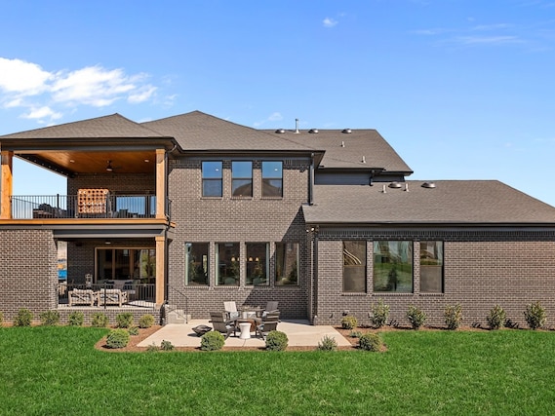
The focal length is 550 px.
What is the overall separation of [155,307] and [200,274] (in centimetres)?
245

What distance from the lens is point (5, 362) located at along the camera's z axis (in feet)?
42.3

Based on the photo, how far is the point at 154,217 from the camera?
19965mm

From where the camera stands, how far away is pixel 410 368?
12.5 metres

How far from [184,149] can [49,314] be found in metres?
7.44

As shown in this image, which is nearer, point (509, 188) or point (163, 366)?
point (163, 366)

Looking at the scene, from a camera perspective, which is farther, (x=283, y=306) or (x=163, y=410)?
(x=283, y=306)

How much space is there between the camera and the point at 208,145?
69.2 ft

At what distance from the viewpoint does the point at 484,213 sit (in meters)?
19.6

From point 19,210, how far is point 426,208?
1475 centimetres

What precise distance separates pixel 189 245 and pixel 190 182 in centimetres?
238

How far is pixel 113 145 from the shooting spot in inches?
753

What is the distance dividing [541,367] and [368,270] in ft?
23.1

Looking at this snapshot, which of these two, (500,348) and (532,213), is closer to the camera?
(500,348)

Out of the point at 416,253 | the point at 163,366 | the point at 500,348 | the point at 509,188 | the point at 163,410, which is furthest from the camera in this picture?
the point at 509,188

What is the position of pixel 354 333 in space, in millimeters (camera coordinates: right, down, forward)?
(2317, 3782, 16564)

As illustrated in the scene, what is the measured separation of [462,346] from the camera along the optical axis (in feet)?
49.4

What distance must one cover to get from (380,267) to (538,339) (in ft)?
17.7

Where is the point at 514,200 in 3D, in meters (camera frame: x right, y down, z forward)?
(9.15, -0.30, 21.24)

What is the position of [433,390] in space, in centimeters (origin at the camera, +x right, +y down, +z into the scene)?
(311, 364, 1097)

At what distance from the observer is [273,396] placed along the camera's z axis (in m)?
10.5

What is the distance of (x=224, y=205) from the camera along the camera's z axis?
21.0 m

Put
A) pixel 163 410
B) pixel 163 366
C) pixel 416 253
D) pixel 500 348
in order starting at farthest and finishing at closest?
pixel 416 253 > pixel 500 348 > pixel 163 366 > pixel 163 410
